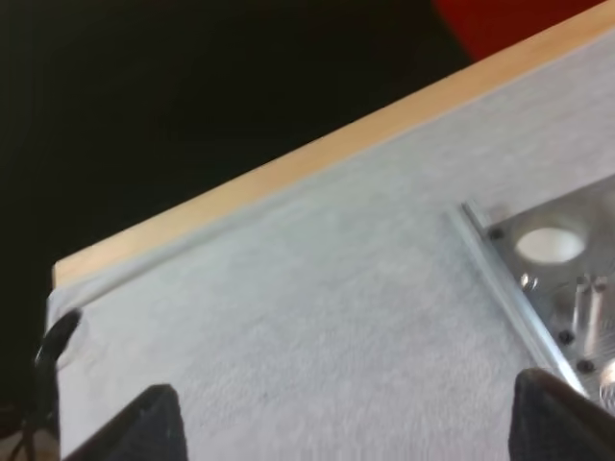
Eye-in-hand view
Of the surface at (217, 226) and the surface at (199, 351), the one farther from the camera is the surface at (217, 226).
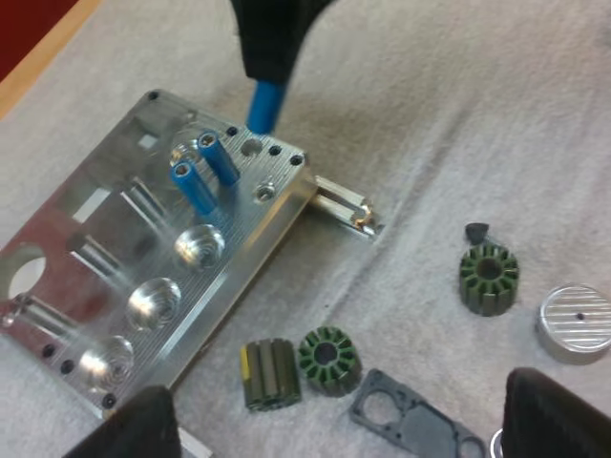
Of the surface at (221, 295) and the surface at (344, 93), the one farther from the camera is the surface at (344, 93).
